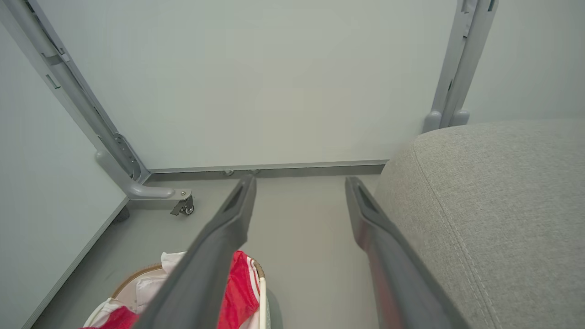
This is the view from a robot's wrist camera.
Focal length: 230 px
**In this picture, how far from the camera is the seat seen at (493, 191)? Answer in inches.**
9.2 in or so.

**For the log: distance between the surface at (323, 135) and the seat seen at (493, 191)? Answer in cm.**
Somewhere around 46.0 cm.

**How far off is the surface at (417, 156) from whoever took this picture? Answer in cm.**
About 32.9 cm.

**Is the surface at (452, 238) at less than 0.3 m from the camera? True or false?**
True

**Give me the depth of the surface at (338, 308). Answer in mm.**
It's about 471 mm away.

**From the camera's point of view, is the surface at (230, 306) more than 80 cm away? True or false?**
False

